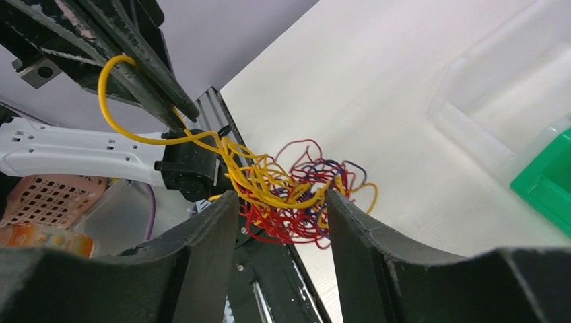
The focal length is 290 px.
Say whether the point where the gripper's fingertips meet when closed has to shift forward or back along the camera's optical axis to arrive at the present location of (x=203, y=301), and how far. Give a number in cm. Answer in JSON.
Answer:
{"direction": "back", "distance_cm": 6.2}

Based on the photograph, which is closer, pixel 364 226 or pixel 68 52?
pixel 364 226

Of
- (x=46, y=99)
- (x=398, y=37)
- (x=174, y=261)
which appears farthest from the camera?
(x=46, y=99)

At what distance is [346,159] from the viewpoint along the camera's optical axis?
1.361ft

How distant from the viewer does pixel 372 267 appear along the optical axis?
0.243 ft

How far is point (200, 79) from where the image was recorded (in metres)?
0.68

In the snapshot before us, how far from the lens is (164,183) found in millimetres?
391

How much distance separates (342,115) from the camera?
45.3 centimetres

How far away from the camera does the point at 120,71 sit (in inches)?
4.22

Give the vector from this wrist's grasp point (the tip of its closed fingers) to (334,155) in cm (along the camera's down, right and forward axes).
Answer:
(-2.8, 7.6, 27.9)

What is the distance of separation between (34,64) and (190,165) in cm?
23.7

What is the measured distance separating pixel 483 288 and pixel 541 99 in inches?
15.34

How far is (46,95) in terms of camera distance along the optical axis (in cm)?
57.0

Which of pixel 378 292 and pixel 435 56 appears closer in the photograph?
pixel 378 292

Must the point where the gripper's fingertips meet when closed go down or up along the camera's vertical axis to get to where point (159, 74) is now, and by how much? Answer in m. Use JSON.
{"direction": "up", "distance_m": 0.051}

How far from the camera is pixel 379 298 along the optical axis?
6.8 centimetres

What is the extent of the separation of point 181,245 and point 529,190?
1.008ft

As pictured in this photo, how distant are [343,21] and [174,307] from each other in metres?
0.58

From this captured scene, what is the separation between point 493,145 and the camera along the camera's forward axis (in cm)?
28.3

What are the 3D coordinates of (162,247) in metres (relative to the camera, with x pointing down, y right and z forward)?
(0.022, -0.032, 0.076)

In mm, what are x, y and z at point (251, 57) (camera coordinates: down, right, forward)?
(-251, -78, 694)

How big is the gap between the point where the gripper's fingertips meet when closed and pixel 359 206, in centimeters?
25.0

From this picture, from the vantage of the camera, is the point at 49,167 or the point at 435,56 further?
the point at 435,56

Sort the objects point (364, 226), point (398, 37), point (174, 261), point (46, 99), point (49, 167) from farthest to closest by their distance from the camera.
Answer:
point (46, 99) → point (398, 37) → point (49, 167) → point (364, 226) → point (174, 261)

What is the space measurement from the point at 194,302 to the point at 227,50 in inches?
25.99

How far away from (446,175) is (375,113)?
0.14 m

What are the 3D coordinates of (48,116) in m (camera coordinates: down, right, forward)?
(-0.095, -0.487, 0.597)
